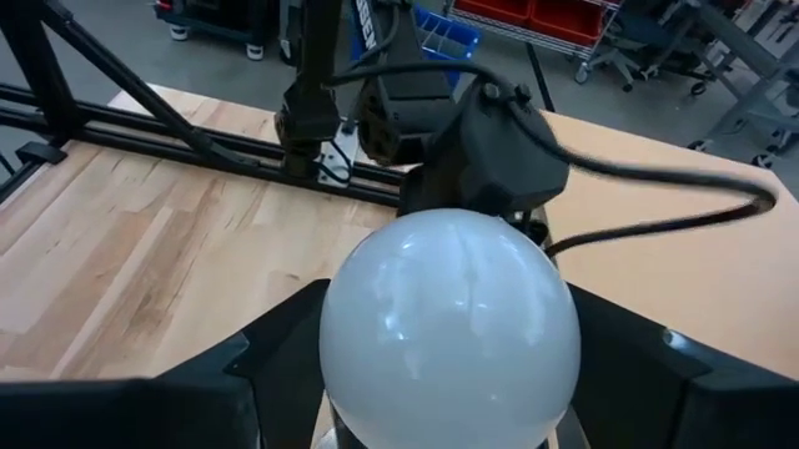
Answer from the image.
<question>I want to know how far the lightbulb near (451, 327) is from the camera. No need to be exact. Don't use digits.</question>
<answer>Three inches.</answer>
